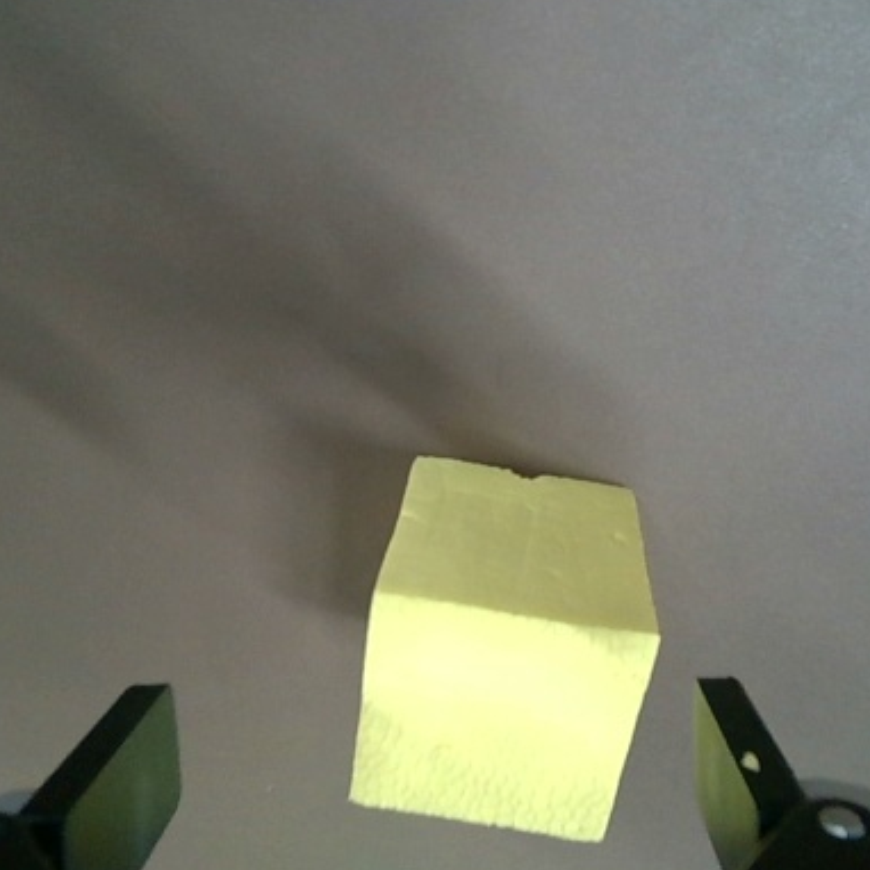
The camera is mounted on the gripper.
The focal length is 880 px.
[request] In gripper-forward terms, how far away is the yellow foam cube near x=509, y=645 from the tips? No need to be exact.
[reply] 2 cm.
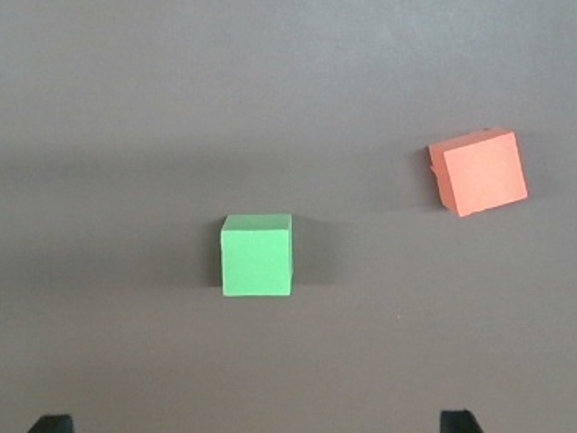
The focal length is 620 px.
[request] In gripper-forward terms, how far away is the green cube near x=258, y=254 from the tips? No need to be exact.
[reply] 37 cm.
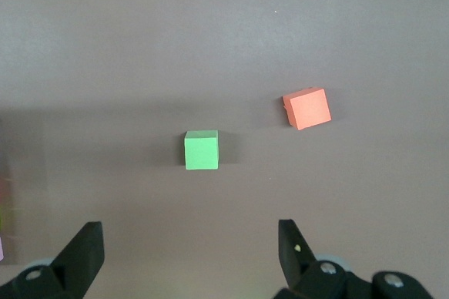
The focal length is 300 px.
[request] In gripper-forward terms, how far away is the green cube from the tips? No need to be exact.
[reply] 37 cm.
